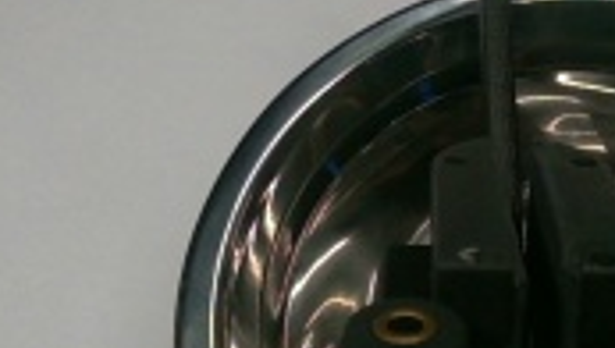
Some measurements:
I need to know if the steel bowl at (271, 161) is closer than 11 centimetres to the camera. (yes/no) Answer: No.
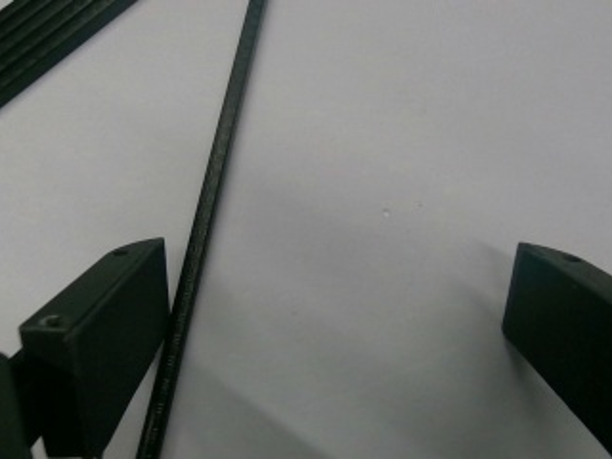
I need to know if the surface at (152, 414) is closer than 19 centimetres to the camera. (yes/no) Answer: Yes.
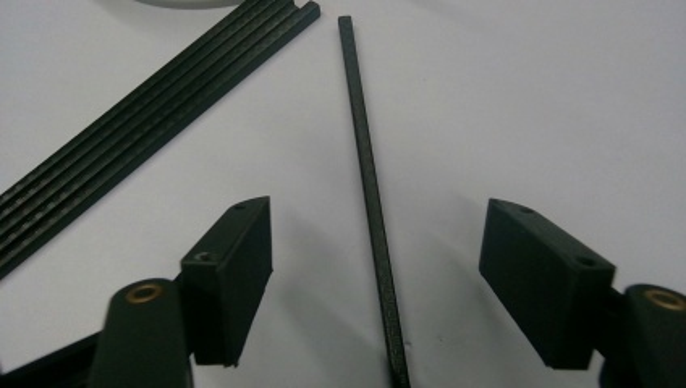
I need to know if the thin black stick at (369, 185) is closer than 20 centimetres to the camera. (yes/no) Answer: Yes.
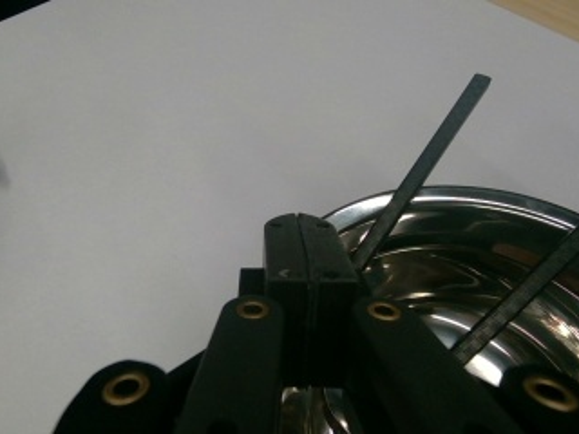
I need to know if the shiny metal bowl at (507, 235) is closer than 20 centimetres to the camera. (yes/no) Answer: Yes.
